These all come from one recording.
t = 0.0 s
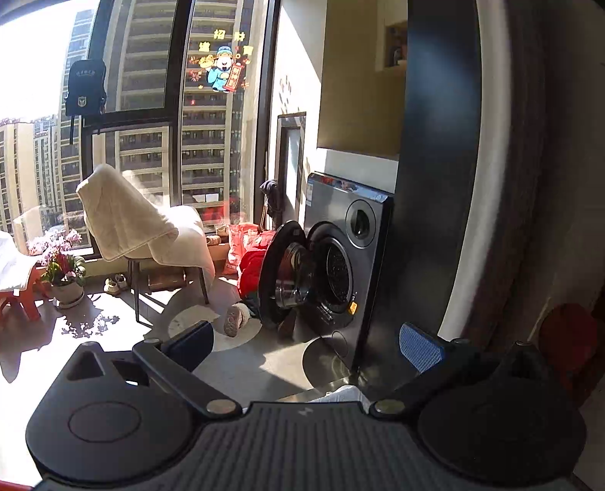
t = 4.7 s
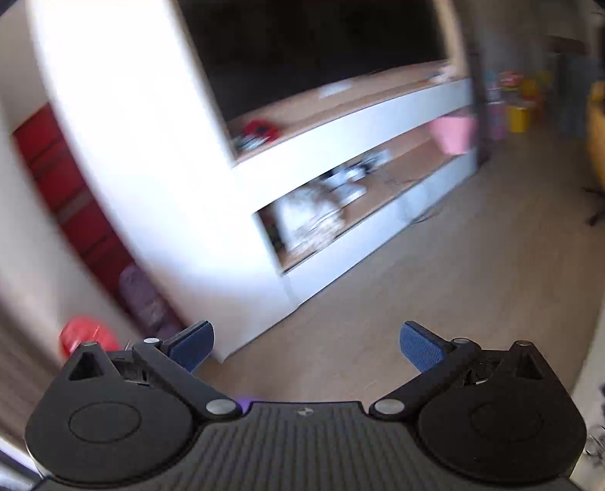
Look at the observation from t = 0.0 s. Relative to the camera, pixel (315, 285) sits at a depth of 5 ft.
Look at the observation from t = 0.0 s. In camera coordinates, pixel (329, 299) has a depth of 4 ft.
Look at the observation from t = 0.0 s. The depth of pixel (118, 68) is 5 ft.
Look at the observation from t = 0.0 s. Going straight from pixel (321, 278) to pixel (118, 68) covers 6 ft.
